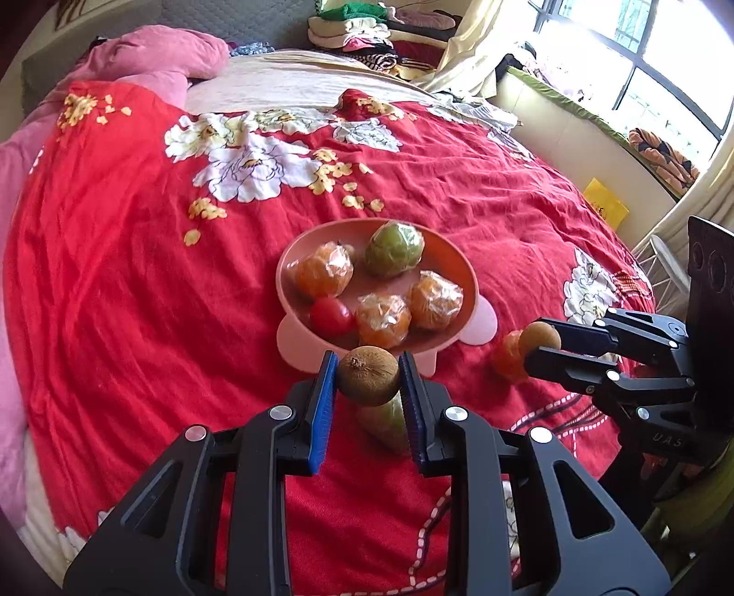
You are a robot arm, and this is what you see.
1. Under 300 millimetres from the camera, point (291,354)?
yes
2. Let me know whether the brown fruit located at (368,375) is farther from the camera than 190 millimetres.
no
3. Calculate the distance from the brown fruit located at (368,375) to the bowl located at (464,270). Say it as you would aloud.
one hundred fifty-eight millimetres
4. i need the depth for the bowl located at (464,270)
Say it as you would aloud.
two hundred thirty millimetres
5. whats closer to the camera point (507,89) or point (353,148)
point (353,148)
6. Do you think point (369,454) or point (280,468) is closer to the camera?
point (280,468)
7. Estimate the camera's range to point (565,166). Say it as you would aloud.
one thousand two hundred eighty-seven millimetres
